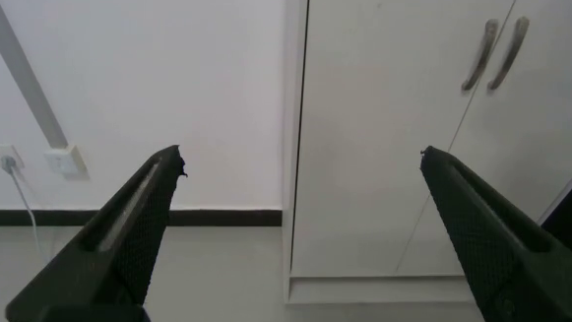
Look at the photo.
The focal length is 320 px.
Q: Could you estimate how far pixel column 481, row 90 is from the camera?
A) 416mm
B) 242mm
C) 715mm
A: A) 416mm
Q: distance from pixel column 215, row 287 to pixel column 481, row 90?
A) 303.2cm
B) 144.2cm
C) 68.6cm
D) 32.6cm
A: C) 68.6cm
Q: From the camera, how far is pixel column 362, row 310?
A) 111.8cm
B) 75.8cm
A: B) 75.8cm
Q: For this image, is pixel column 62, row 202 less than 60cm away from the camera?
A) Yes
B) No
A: B) No
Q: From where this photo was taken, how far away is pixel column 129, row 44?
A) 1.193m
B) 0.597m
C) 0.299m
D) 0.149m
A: B) 0.597m
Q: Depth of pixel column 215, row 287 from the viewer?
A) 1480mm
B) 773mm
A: B) 773mm
